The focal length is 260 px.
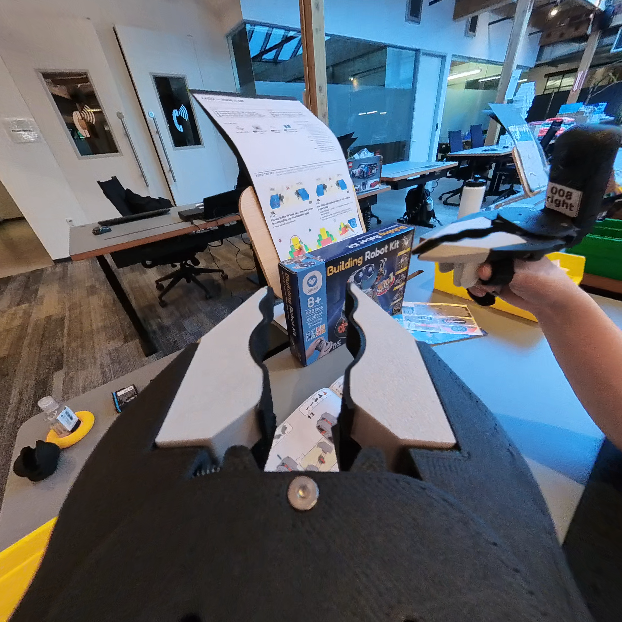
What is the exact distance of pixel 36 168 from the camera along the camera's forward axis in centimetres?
303.3

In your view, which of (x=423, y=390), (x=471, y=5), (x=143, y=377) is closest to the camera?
(x=423, y=390)

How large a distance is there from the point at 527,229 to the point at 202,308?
7.396 ft

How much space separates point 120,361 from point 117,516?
2081 millimetres

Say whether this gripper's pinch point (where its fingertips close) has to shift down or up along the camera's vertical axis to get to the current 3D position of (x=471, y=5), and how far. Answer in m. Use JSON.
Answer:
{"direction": "up", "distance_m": 5.750}

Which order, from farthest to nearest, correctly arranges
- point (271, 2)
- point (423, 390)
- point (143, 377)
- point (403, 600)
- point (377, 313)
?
point (271, 2)
point (143, 377)
point (377, 313)
point (423, 390)
point (403, 600)

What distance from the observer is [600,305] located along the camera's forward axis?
25.56 inches

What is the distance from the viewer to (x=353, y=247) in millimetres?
505

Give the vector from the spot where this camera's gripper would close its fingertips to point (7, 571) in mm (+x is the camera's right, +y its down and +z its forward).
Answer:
(-292, 266, 99)

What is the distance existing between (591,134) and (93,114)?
461.2 cm

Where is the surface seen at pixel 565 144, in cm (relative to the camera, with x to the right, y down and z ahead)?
(23.9, -15.7, 24.6)

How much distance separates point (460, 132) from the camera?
4.208 m

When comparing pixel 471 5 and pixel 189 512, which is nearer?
pixel 189 512

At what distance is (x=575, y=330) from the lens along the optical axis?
0.301m

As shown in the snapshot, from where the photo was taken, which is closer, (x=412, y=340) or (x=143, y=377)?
(x=412, y=340)

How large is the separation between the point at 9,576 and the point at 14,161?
4461mm

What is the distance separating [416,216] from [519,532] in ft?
12.978

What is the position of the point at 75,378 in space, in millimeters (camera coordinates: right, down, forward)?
(-1461, 419, 1617)

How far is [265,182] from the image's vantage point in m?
0.506

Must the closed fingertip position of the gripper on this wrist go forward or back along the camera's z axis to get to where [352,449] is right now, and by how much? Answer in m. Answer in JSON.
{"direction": "forward", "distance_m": 0.231}

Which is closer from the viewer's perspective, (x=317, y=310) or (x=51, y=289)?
(x=317, y=310)

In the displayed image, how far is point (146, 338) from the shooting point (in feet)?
6.033

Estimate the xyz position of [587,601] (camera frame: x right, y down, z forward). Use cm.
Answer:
(26.0, 27.4, 24.6)

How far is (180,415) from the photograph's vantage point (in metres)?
0.069

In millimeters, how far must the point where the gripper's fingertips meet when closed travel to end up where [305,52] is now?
3650

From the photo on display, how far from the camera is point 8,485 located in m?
0.399

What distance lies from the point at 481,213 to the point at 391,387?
0.334 m
